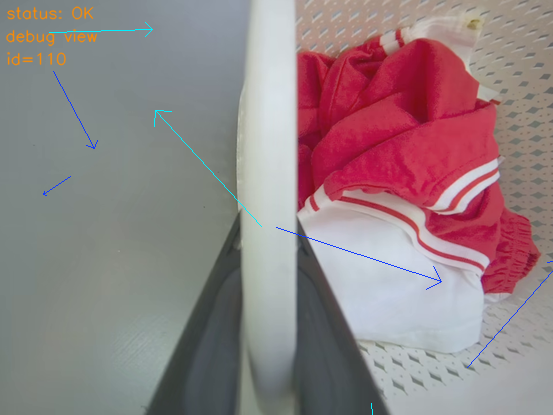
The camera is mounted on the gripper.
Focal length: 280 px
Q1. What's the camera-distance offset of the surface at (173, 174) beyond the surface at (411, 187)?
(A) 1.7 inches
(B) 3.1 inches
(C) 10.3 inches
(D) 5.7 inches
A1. A

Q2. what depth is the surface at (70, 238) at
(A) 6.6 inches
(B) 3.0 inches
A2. A

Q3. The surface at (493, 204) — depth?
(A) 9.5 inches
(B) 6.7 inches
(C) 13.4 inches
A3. B

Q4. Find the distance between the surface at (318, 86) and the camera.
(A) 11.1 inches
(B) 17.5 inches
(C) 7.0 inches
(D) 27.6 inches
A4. C

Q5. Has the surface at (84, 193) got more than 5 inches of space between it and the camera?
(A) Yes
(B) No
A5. A

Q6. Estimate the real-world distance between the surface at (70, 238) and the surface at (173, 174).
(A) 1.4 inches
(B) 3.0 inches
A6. B

